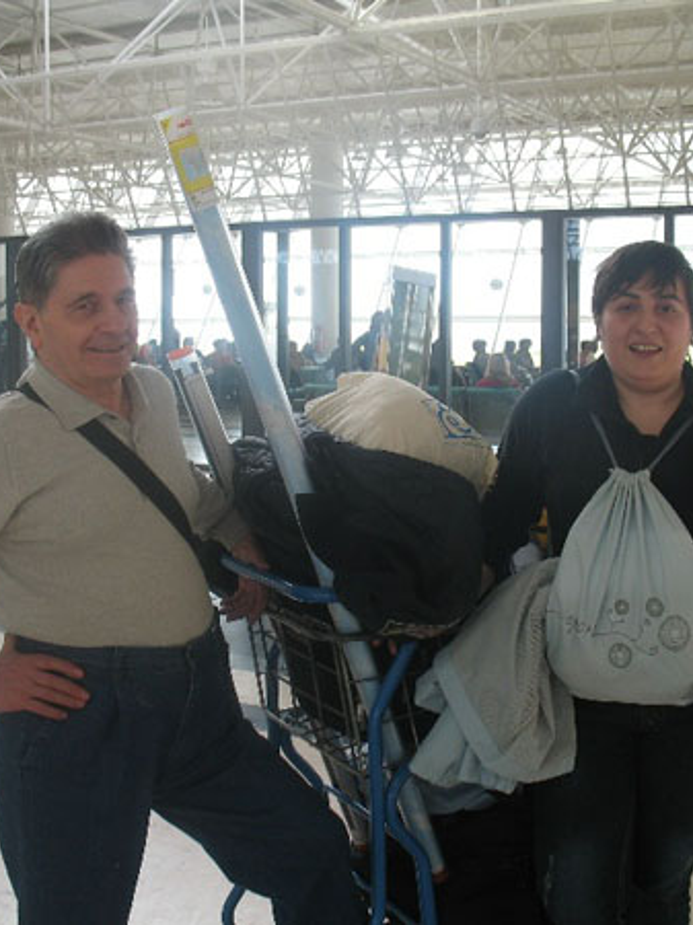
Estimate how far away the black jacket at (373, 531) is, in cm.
171.3
